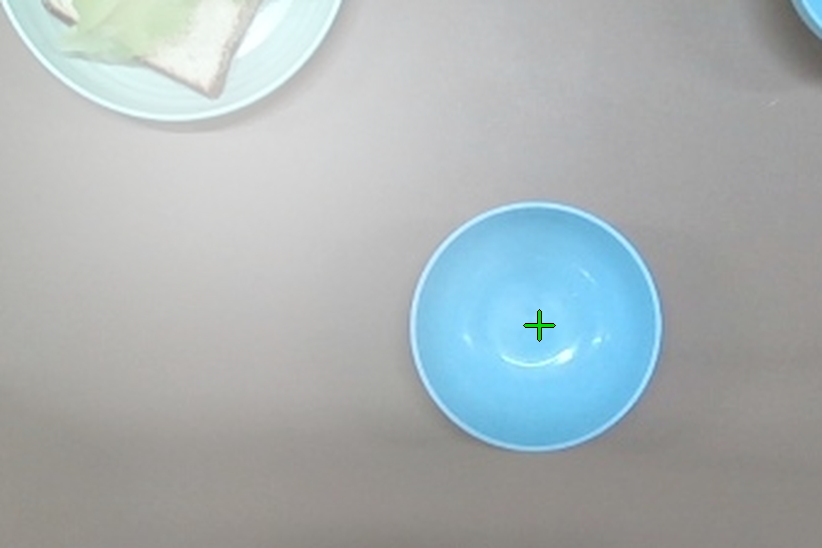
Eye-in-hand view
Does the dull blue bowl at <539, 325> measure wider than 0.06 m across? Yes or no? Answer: Yes
